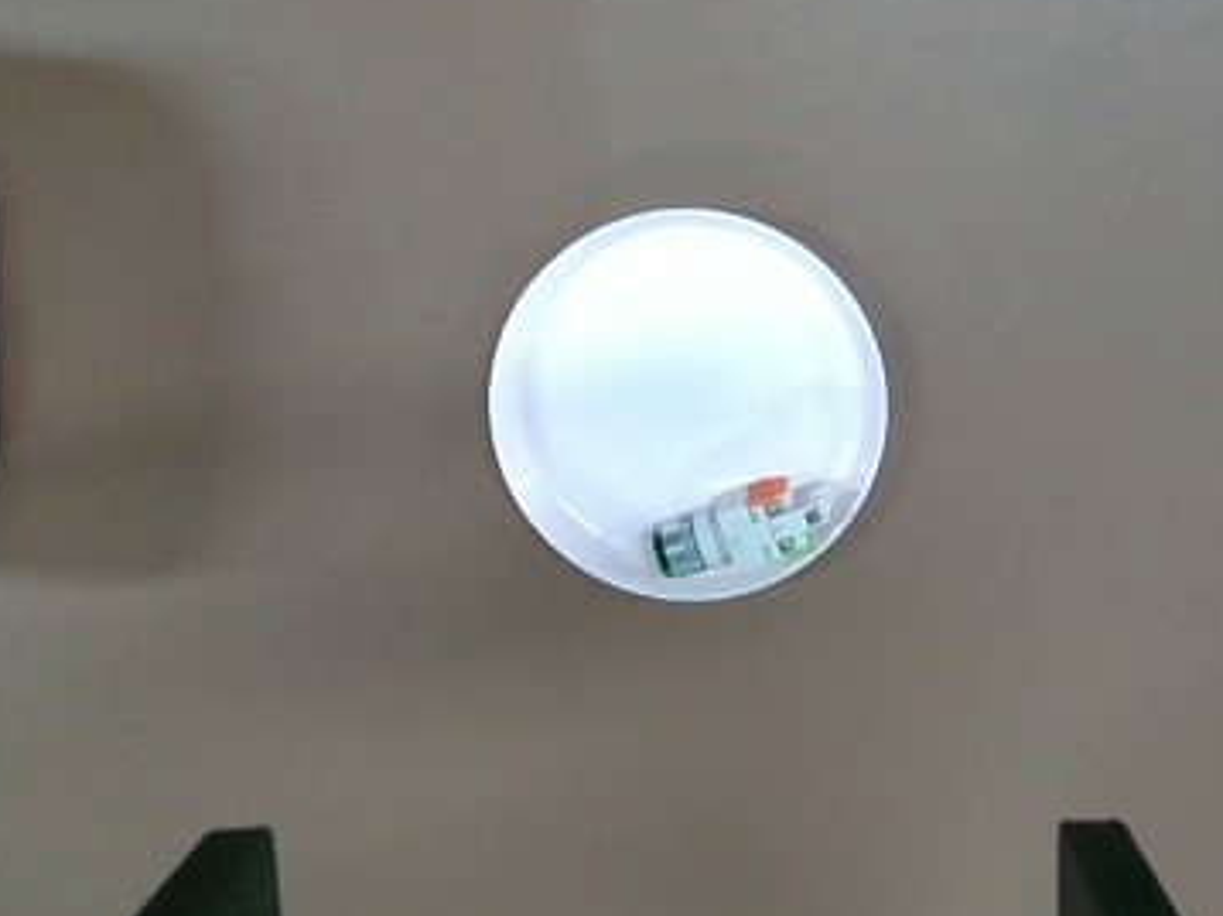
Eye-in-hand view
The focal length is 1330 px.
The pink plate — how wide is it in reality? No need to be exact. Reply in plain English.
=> Around 18 centimetres, I'd say.
